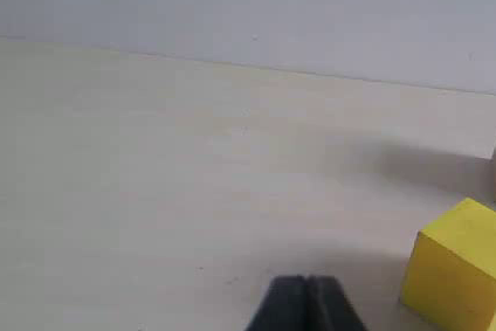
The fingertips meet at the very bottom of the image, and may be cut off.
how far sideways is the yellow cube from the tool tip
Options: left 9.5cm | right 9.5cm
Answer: right 9.5cm
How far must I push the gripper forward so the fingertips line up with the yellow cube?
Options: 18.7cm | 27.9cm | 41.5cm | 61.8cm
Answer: 18.7cm
